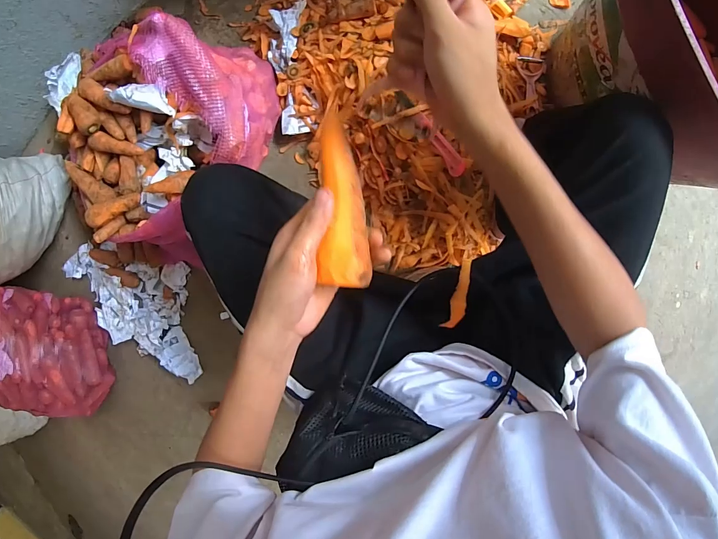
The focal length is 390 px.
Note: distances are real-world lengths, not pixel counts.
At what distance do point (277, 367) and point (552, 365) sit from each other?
277 millimetres

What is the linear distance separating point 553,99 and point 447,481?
2.354ft

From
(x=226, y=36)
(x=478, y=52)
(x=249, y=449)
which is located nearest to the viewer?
(x=478, y=52)

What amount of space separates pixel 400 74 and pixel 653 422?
30.5cm

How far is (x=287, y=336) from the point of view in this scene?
0.307 metres

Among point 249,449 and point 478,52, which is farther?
point 249,449

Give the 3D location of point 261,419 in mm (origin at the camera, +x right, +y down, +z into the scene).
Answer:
(-87, 141, 331)

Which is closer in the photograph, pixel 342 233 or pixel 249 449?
pixel 342 233

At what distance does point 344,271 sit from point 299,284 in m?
0.036

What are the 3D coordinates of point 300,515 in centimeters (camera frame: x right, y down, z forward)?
(-4.2, 20.4, 26.7)

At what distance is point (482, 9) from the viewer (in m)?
0.204

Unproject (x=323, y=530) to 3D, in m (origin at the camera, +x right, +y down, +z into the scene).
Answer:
(-0.021, 0.206, 0.252)

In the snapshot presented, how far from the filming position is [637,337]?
9.42 inches

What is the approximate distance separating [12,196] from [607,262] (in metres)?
1.151

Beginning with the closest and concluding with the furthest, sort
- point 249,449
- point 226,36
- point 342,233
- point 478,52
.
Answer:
point 478,52
point 342,233
point 249,449
point 226,36

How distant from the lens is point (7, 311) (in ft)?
2.263

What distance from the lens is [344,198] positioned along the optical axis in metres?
0.299

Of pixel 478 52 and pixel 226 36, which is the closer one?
pixel 478 52

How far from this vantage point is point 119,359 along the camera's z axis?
0.999 m

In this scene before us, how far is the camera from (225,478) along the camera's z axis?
1.019 feet

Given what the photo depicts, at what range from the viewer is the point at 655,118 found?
0.902 feet

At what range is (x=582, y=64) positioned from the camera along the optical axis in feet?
1.522

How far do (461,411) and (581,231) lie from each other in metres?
0.203
